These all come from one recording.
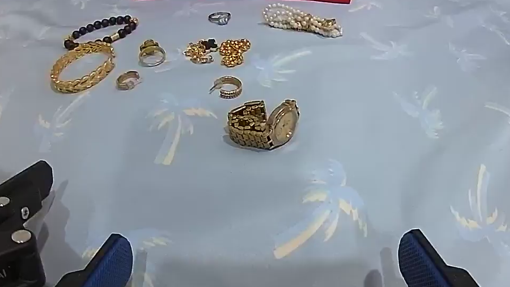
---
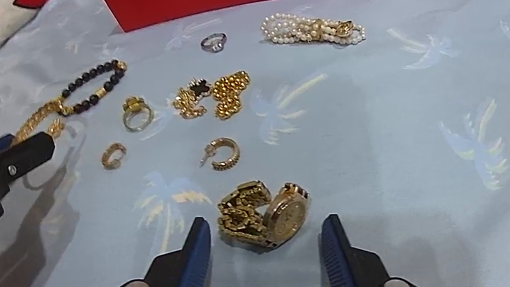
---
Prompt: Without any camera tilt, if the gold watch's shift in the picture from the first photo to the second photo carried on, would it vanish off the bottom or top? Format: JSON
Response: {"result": "bottom"}

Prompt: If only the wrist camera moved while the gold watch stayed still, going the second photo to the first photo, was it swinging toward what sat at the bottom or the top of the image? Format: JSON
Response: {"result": "the bottom"}

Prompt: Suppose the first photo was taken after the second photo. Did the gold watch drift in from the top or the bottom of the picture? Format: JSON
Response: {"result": "the bottom"}

